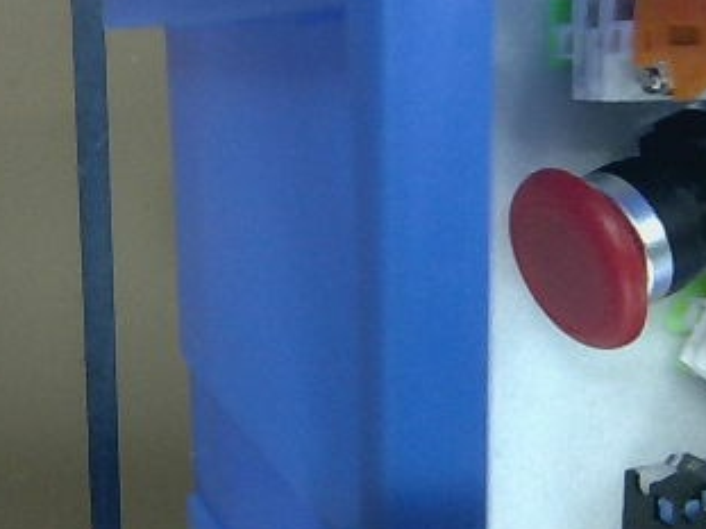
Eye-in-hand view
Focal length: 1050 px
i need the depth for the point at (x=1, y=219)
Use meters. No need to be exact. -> ~0.33 m
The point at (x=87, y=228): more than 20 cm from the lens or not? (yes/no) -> yes
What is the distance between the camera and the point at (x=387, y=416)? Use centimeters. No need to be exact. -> ~10 cm
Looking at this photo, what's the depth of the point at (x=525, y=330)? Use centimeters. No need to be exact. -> ~28 cm
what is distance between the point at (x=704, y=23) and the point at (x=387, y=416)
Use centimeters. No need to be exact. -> ~16 cm
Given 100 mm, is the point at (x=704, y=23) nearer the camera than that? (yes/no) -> no
